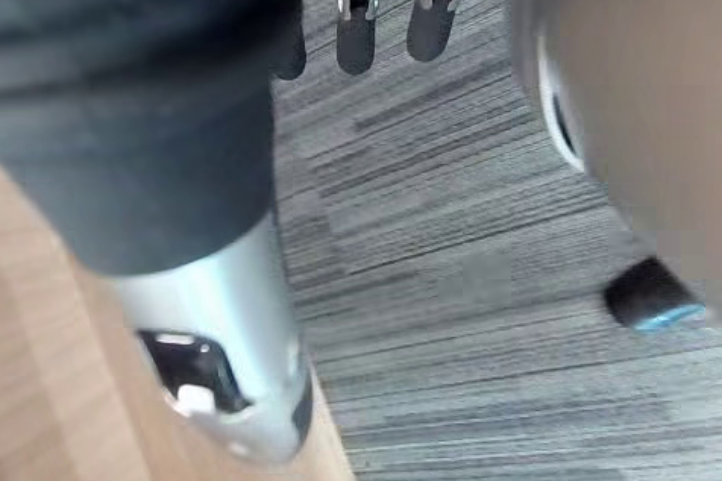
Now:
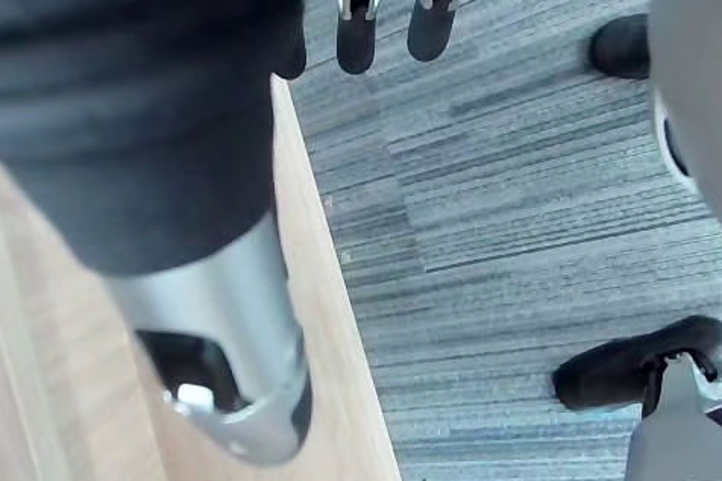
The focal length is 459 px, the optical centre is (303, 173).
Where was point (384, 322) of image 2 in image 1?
[318, 322]
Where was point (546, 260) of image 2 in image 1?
[448, 258]
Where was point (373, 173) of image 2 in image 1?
[297, 187]
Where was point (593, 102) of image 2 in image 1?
[473, 112]
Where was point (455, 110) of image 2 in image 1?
[358, 125]
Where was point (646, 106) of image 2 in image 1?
[519, 113]
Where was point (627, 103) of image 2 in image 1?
[500, 111]
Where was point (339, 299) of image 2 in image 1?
hidden
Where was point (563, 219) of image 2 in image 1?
[459, 219]
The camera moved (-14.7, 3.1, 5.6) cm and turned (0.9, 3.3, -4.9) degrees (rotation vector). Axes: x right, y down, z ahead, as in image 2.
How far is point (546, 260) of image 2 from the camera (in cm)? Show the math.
Match in image 1: (448, 258)
Lens distortion: small
With the camera's turn undone = (448, 258) rotated by (-0.9, -3.3, 4.9) degrees = (412, 275)
Disparity in x = 412 − 546 = -134 px
Pixels from centre = 412 − 303 = 109 px
Depth = (focal length × move right − pixels from centre × move ahead) ÷ disparity = (459 × (-14.7) − 109 × 5.6) ÷ (-134) = (-6747.3 − 610.4) ÷ (-134) = -7357.7 ÷ (-134) = 54.9 cm
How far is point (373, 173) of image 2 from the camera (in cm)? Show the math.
Match in image 1: (297, 187)
Lens distortion: small
With the camera's turn undone = (297, 187) rotated by (-0.9, -3.3, 4.9) degrees = (269, 193)
Disparity in x = 269 − 373 = -104 px
Pixels from centre = 269 − 303 = -34 px
Depth = (focal length × move right − pixels from centre × move ahead) ÷ disparity = (459 × (-14.7) − (-34) × 5.6) ÷ (-104) = (-6747.3 − (-190.4)) ÷ (-104) = -6556.9 ÷ (-104) = 63.0 cm
